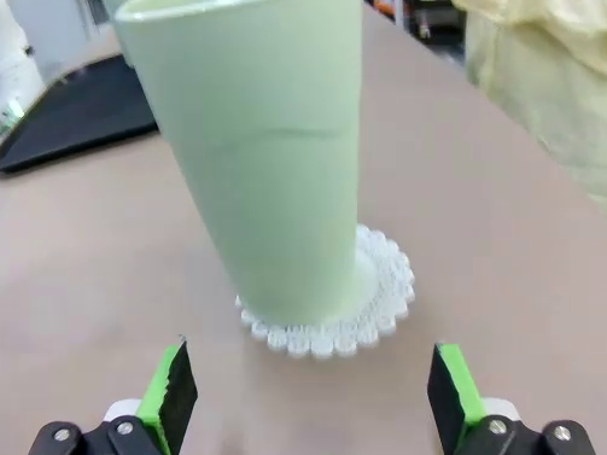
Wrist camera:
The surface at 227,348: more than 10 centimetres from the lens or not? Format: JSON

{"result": true}

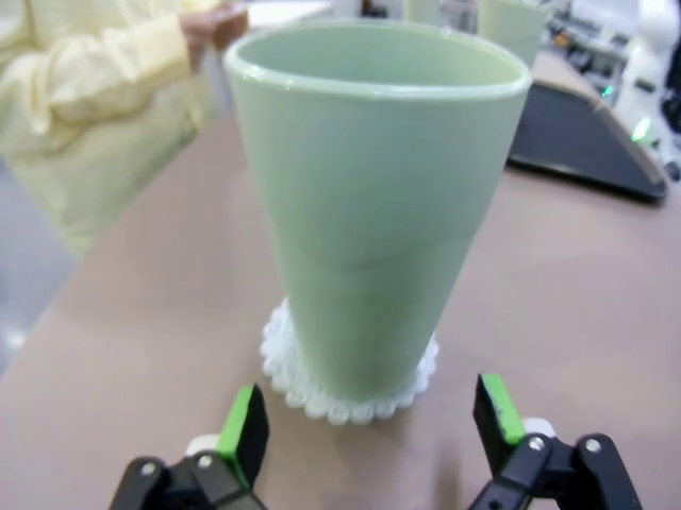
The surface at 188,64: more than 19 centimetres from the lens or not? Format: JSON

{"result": true}

